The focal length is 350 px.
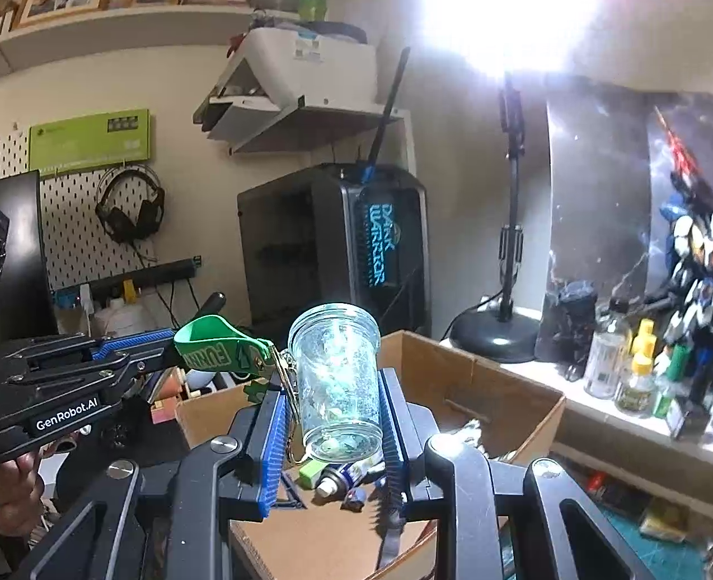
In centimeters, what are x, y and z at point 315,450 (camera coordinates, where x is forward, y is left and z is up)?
(10.3, 1.3, -5.2)

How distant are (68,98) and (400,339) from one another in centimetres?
106.5

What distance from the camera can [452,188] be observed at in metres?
0.630

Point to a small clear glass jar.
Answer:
(336, 380)

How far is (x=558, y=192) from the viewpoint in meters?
0.369

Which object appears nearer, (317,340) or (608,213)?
(317,340)

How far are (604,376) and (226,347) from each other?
1.238 feet

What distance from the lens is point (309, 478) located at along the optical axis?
0.384m

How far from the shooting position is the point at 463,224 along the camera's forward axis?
628mm

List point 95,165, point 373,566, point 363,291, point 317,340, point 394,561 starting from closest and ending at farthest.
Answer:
point 317,340
point 394,561
point 373,566
point 363,291
point 95,165

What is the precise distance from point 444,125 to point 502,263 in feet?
1.041

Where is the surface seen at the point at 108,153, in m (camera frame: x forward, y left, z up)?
(0.700, 0.657, 0.371)

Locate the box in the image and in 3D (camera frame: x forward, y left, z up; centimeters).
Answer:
(473, 391), at (42.5, -15.6, -13.3)

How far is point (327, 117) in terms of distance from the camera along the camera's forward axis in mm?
586

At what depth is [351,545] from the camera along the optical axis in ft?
0.991

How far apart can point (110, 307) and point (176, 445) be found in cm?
41.9

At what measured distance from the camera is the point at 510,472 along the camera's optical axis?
0.074m

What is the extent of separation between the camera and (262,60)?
48.5cm

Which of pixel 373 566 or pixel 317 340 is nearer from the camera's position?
pixel 317 340
